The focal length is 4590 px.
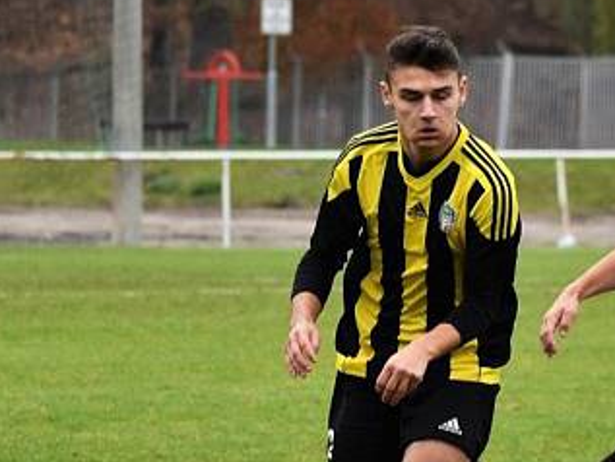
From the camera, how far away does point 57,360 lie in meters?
26.7

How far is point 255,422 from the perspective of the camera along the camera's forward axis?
21.8m

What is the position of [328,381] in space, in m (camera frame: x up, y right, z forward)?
(-0.84, 0.12, 25.61)

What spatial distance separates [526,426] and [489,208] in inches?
393

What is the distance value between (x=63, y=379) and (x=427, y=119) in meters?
13.5

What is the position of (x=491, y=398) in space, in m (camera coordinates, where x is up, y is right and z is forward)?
(-0.44, 0.48, 11.94)

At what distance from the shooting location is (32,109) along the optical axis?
48.9m

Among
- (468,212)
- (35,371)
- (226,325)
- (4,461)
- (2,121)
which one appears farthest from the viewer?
(2,121)

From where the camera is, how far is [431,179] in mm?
11846

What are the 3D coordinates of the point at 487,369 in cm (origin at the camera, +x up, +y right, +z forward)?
(-36, 47, 1195)

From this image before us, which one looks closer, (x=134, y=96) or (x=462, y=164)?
(x=462, y=164)

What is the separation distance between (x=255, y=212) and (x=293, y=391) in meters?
38.8

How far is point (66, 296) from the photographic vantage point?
117 ft

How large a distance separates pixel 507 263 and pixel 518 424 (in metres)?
9.92

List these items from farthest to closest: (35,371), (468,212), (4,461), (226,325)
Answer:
(226,325) → (35,371) → (4,461) → (468,212)

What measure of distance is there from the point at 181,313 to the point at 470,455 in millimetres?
21318

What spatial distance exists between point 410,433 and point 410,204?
602 mm

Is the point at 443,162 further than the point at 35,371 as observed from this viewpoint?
No

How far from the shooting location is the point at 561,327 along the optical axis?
458 inches

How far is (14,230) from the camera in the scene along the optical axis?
181ft

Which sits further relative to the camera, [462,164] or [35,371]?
[35,371]

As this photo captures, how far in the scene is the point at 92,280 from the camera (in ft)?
128

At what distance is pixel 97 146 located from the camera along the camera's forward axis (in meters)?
49.3
